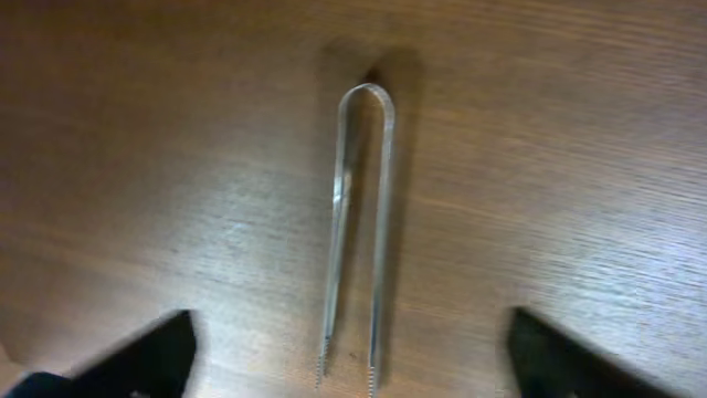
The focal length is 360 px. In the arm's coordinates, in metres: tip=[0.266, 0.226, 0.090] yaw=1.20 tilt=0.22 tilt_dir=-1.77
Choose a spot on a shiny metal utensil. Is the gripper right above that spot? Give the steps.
Shiny metal utensil: pixel (345, 165)
Going straight down, the gripper lands at: (395, 174)
Gap right in the picture: about -0.027 m
Gap up in the picture: about 0.002 m
Picture right, in the arm's axes = (cos(yaw), sin(yaw)) = (cos(1.20), sin(1.20)) = (0.362, 0.932)
Picture up, in the arm's axes = (-sin(yaw), cos(yaw)) = (-0.932, 0.362)
Move = gap right * picture right + gap up * picture up = -0.027 * (0.362, 0.932) + 0.002 * (-0.932, 0.362) = (-0.012, -0.024) m
Goal = tip + move = (0.266, 0.226) + (-0.012, -0.024) = (0.254, 0.202) m
Distance to move = sqrt((-0.012)^2 + (-0.024)^2) = 0.027 m
Lined up (within 0.02 m)? 0.027 >= 0.02, so no
